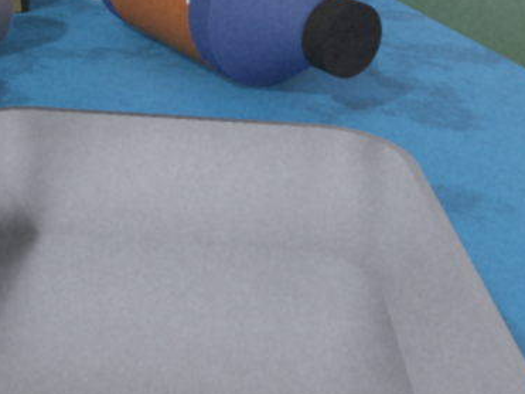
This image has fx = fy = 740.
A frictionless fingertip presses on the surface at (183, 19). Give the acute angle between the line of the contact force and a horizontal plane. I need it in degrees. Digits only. 9
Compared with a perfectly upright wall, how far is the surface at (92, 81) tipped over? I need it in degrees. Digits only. 90
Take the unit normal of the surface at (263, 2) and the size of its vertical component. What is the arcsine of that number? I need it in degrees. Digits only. 22
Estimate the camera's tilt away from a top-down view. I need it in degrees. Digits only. 63
